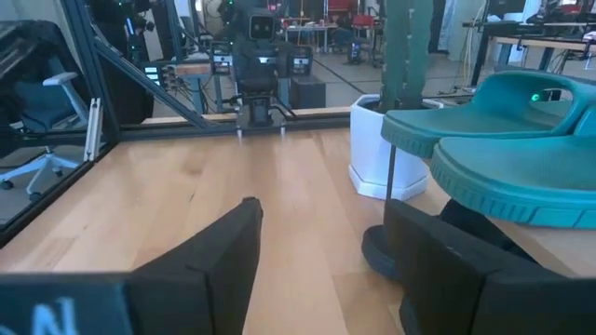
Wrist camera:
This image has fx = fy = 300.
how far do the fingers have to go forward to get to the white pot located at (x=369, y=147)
342 millimeters

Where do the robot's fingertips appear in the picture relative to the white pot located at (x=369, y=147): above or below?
below

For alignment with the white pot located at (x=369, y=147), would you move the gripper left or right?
right

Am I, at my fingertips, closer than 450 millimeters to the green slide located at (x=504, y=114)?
yes

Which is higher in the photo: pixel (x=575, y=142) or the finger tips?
pixel (x=575, y=142)

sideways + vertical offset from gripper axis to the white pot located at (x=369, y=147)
right: 94 millimeters, down: 77 millimeters

